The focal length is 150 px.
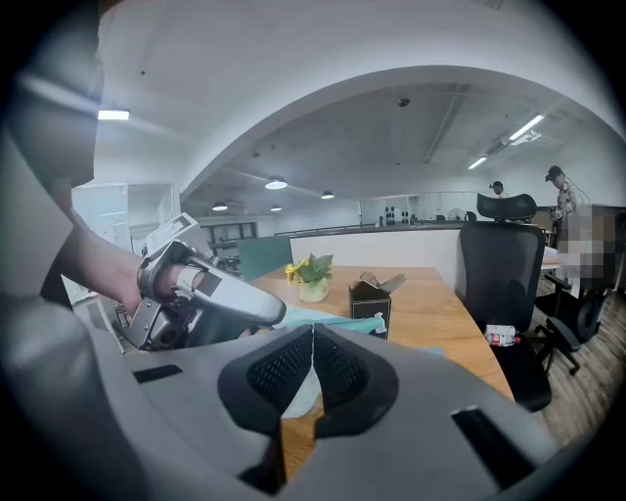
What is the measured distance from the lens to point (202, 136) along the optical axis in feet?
5.348

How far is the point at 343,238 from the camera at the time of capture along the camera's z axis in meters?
0.935

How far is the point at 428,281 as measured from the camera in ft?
1.845

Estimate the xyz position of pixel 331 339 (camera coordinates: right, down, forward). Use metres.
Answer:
(0.011, 0.054, 0.083)

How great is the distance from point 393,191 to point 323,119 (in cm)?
353.4

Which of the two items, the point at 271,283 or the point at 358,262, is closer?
the point at 271,283

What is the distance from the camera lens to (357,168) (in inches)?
183.48

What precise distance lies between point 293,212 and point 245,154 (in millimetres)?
2975

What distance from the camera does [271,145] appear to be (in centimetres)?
295.6

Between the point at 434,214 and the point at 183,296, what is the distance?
6568 millimetres

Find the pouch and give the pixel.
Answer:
[340, 322]

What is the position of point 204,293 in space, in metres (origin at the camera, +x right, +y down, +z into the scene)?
(-0.092, 0.035, 0.106)

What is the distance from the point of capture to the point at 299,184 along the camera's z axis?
200.02 inches

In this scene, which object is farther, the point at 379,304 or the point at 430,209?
the point at 430,209

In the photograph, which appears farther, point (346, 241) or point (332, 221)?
point (332, 221)

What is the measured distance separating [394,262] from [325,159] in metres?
4.086

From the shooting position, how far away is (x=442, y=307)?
36.9 centimetres

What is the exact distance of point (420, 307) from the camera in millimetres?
400
